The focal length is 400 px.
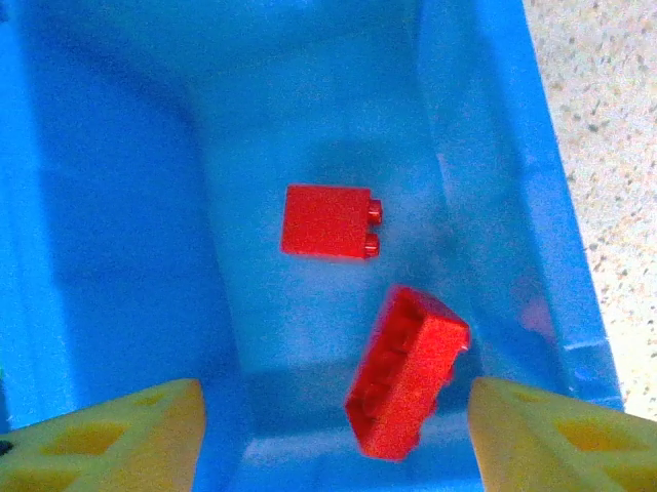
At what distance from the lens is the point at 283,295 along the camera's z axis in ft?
0.705

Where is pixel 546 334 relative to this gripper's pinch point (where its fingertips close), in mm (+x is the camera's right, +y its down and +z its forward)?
(54, -13, 9)

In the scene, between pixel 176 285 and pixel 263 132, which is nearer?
pixel 176 285

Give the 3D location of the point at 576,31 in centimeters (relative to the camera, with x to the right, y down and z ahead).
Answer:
(12.2, -10.9, 19.7)

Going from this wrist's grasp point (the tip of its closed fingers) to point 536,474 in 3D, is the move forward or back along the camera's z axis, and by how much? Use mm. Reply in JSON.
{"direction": "back", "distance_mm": 28}

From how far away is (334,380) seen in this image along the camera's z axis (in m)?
0.209

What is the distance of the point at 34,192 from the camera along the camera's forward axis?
11.8 cm

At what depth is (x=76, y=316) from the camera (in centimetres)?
12.1

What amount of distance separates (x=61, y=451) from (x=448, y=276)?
0.558 ft

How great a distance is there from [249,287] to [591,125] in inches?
7.53

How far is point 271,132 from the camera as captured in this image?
8.55 inches

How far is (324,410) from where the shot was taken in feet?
0.687

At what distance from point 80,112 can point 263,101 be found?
3.86 inches

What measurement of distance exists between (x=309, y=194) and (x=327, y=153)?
42mm

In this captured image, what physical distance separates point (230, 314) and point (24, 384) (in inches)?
4.27

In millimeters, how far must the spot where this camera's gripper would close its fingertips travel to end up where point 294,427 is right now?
134

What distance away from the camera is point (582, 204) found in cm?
19.5

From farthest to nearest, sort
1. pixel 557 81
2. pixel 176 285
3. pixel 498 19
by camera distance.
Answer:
pixel 557 81 > pixel 176 285 > pixel 498 19

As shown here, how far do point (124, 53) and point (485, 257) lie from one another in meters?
0.172

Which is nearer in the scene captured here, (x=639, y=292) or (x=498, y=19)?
(x=498, y=19)

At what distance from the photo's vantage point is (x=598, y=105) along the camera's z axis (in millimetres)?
194

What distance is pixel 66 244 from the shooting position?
0.123 meters

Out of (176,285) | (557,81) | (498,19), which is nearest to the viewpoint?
(498,19)

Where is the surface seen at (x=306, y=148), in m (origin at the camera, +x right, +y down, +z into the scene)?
(-0.013, -0.054, 0.214)

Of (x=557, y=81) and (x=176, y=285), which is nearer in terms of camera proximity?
(x=176, y=285)

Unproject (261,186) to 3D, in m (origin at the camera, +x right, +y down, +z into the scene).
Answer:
(-0.037, -0.035, 0.218)

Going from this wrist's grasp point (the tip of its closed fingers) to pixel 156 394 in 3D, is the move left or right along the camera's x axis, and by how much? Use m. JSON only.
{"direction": "left", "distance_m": 0.037}
